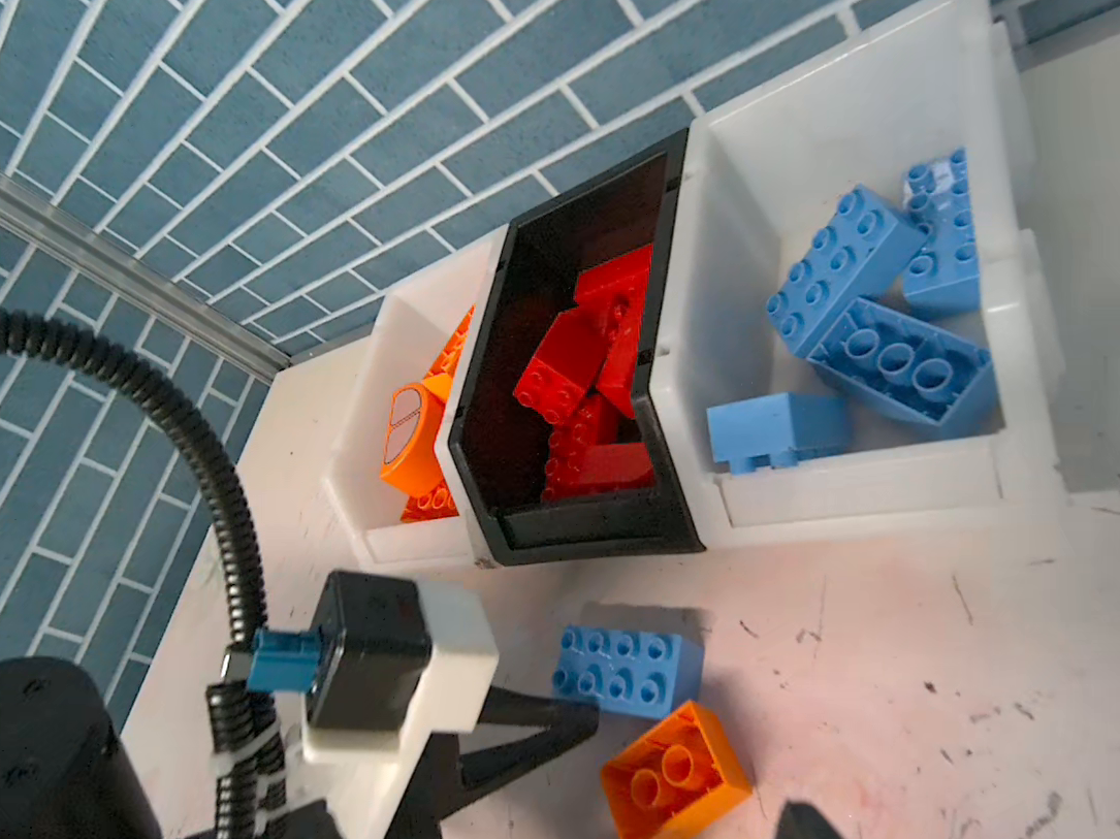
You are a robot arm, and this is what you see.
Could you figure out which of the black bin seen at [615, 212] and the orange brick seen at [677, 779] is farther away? The black bin lies farther out.
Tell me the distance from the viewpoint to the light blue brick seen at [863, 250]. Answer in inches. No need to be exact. That's 11 inches.
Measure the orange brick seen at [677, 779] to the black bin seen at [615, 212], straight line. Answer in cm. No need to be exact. It's about 26 centimeters.
